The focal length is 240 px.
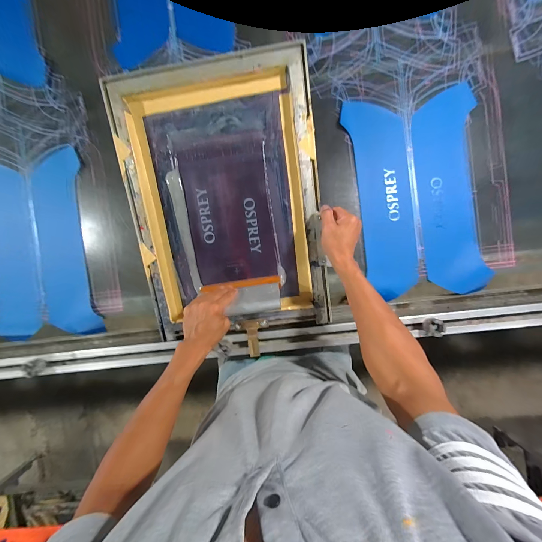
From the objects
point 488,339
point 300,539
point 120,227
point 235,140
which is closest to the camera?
point 300,539

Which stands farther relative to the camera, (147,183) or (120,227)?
(120,227)

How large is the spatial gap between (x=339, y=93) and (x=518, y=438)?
1.683 meters

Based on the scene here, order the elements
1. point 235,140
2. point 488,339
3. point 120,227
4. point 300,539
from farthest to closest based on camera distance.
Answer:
1. point 488,339
2. point 120,227
3. point 235,140
4. point 300,539

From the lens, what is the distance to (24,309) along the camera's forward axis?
26.33 inches

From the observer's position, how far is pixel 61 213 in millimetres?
643

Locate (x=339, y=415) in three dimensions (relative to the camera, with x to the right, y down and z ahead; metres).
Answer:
(0.080, 0.168, 0.282)

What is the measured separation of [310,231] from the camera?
552 millimetres

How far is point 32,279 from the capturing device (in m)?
0.651

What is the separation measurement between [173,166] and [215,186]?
0.346 feet

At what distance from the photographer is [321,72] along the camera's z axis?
0.591m

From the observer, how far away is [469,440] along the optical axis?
24.1 cm

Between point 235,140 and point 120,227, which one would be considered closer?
point 235,140

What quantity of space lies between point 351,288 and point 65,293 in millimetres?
724

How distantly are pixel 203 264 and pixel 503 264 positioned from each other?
71.8 centimetres

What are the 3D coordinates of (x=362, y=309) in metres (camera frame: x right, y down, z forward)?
(0.160, 0.067, 0.426)

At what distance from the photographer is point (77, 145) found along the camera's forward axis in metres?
0.636

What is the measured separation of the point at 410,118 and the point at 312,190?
0.316 metres

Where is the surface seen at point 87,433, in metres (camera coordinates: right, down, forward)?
(-0.983, 0.871, 1.301)

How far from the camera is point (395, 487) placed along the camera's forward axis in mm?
189

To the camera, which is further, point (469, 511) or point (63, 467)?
point (63, 467)

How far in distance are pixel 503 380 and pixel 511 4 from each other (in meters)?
1.558

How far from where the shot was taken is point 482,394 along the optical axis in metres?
1.225
